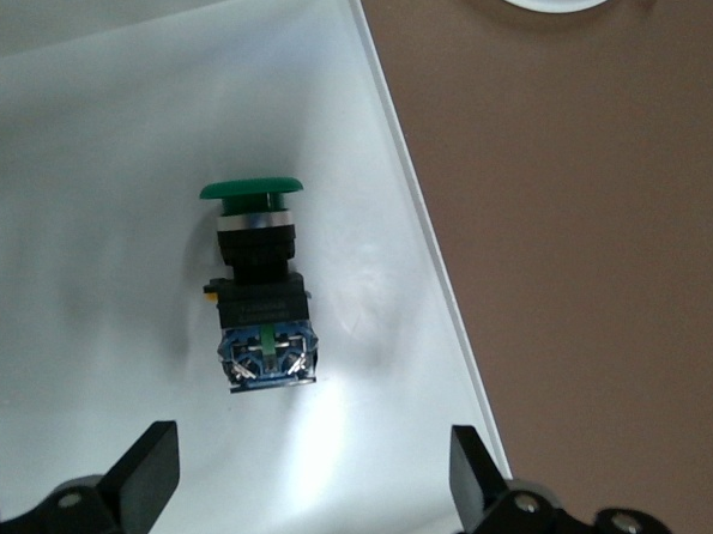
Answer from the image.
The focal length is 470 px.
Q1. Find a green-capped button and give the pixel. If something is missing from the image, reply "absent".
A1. (258,292)

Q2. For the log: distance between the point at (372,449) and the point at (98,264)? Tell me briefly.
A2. Around 148 mm, point to point.

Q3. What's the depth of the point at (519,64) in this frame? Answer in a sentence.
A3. I'd estimate 282 mm.

